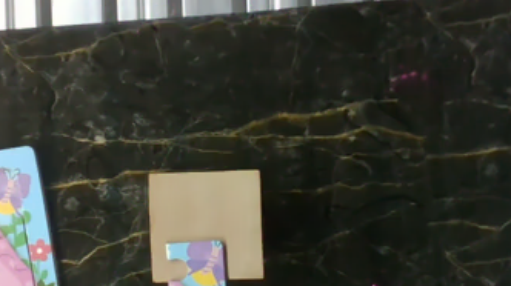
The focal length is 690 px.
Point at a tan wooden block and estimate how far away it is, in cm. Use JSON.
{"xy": [205, 203], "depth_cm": 35.8}
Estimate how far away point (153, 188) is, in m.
0.357
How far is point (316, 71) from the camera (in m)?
0.420
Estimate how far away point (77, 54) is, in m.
0.419
